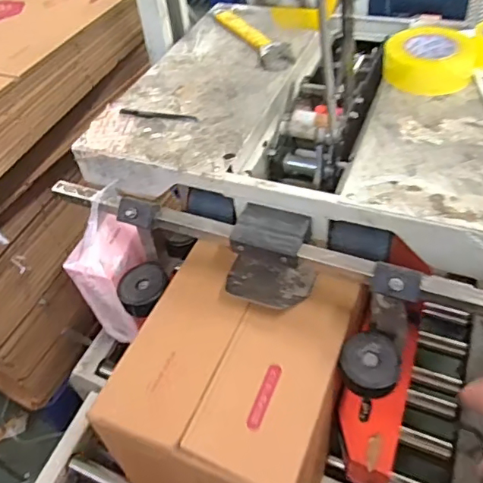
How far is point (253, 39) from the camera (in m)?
0.99
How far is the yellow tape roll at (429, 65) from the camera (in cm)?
82.8
